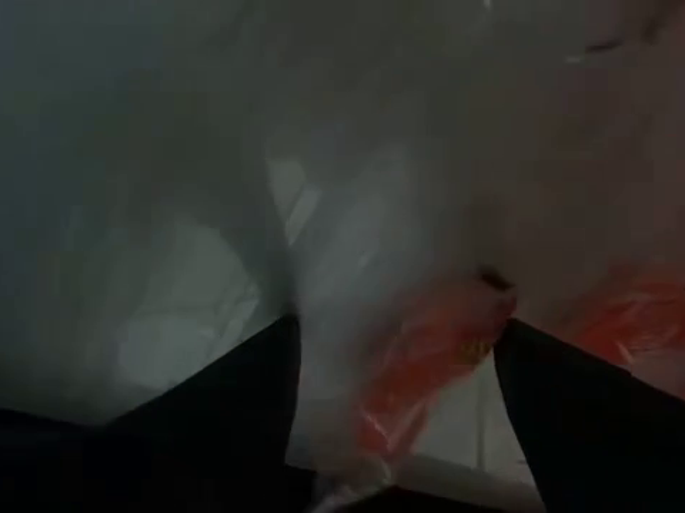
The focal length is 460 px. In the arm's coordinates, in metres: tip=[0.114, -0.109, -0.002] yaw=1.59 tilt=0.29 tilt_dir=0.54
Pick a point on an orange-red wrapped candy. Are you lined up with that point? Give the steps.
Orange-red wrapped candy: at (421, 362)
Spot straight below the gripper: (403, 341)
Gap right in the image ≈ 0.005 m
Gap up in the image ≈ -0.006 m
Image right, in the arm's axes = (cos(yaw), sin(yaw)) = (cos(1.59), sin(1.59)) = (-0.019, 1.000)
Image up, in the arm's axes = (-sin(yaw), cos(yaw)) = (-1.000, -0.019)
Move = gap right × image right + gap up × image up = 0.005 × (-0.019, 1.000) + (-0.006) × (-1.000, -0.019) = (0.006, 0.005) m
Goal = tip + move = (0.114, -0.109) + (0.006, 0.005) = (0.120, -0.104) m
Distance to move = √(0.006² + 0.005²) = 0.008 m
Lined up (within 0.02 m)? 0.008 < 0.02, so yes
